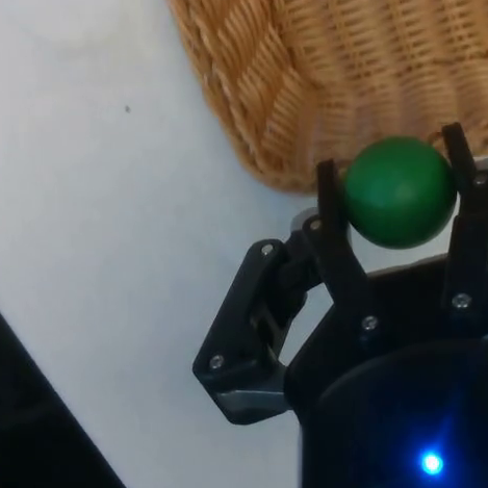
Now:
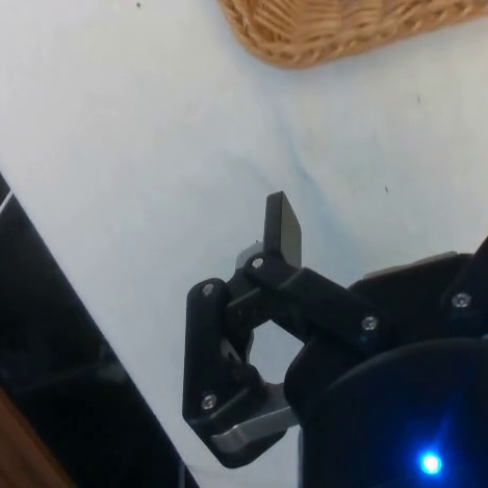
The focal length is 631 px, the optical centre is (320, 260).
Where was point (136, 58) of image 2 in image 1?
[125, 167]
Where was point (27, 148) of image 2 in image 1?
[2, 252]
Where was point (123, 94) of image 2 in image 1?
[110, 201]
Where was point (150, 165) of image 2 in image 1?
[139, 270]
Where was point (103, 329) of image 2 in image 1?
[85, 426]
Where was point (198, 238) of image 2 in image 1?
[190, 340]
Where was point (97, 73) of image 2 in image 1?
[81, 180]
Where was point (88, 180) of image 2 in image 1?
[70, 284]
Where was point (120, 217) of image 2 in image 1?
[104, 320]
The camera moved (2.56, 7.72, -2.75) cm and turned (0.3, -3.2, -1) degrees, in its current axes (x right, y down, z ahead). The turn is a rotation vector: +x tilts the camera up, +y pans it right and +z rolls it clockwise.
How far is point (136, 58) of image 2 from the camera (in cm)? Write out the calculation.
In image 1: (125, 167)
Lens distortion: small
Without the rotation = (125, 167) rotated by (-0.3, 3.2, 1) degrees = (165, 169)
Disparity in y = 169 - 58 = 111 px
Pixels from centre = 169 - 260 = -91 px
Depth = (focal length · move down - pixels from centre · move ahead) / disparity = (631 · 7.72 - (-91) · (-2.75)) / 111 = (4871.32 - 250.25) / 111 = 4621.07 / 111 = 41.6 cm
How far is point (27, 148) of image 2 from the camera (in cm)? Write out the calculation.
In image 1: (2, 252)
Lens distortion: small
Without the rotation = (2, 252) rotated by (-0.3, 3.2, 1) degrees = (45, 250)
Disparity in y = 250 - 148 = 102 px
Pixels from centre = 250 - 260 = -10 px
Depth = (focal length · move down - pixels from centre · move ahead) / disparity = (631 · 7.72 - (-10) · (-2.75)) / 102 = (4871.32 - 27.5) / 102 = 4843.82 / 102 = 47.5 cm
